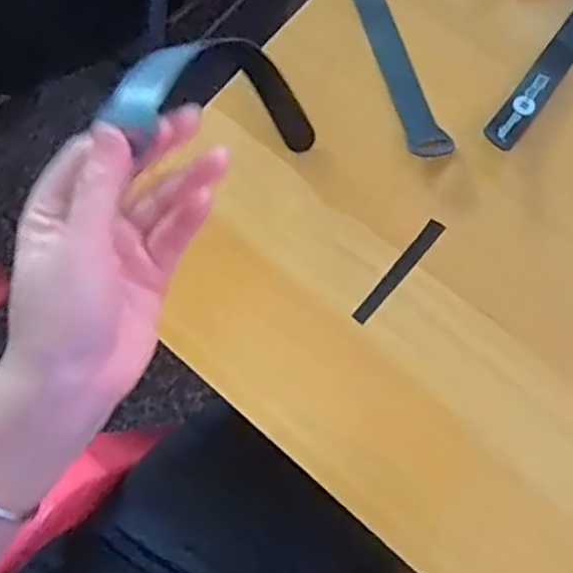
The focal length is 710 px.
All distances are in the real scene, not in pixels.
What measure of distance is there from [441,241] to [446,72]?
0.111 m

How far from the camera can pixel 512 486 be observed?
37.9 cm

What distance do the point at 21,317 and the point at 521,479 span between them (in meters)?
0.260

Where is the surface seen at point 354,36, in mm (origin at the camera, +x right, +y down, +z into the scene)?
(43, -158, 431)

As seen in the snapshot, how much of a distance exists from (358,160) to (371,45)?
0.250 feet

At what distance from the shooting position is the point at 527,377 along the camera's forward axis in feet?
1.267

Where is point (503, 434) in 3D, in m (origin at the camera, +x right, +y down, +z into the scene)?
(0.118, 0.079, 0.383)

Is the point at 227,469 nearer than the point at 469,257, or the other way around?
the point at 469,257

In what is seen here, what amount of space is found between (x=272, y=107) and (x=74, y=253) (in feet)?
0.529

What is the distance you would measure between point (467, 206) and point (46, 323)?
234 millimetres

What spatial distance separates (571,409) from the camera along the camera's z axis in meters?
0.380

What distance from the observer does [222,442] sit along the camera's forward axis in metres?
0.459

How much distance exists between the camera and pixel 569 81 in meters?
0.410

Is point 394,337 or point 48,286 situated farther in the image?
point 394,337

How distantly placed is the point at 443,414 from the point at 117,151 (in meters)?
0.220

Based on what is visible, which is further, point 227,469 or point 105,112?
point 227,469

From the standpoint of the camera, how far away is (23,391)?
30.5cm

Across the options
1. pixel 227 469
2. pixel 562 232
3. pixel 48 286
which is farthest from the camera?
pixel 227 469

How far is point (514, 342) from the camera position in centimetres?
38.8

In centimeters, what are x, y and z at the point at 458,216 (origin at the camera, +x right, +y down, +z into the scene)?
(10.1, -4.1, 40.3)

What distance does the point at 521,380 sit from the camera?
0.386 metres

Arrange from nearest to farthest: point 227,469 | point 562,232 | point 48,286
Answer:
point 48,286 → point 562,232 → point 227,469

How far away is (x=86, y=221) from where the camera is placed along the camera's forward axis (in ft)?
0.990
